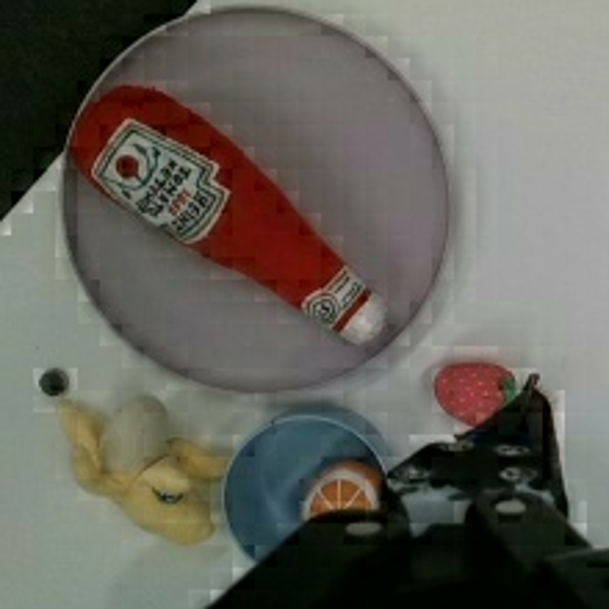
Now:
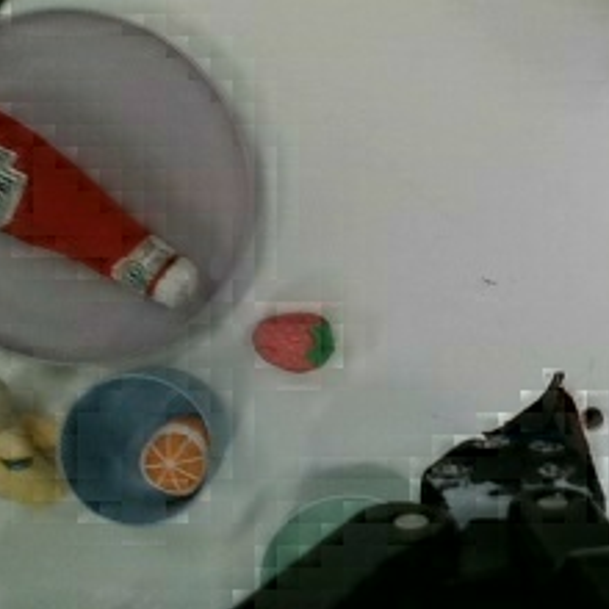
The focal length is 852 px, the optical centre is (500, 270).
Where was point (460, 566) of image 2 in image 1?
on the gripper
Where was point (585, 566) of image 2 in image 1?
on the gripper
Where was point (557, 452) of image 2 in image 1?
on the gripper
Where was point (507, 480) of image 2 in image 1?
on the gripper
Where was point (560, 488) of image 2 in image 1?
on the gripper
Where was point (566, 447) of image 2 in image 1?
on the gripper
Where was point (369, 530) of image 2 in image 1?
on the gripper
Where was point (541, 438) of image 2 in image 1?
on the gripper
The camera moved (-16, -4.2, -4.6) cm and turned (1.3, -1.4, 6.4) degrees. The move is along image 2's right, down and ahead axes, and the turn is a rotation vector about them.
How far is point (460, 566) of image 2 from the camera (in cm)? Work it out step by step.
Same point in image 1: it moves with the camera, so can't triangulate
Depth: about 10.5 cm
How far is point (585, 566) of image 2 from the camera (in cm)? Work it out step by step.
Same point in image 1: it moves with the camera, so can't triangulate
Depth: about 8.5 cm
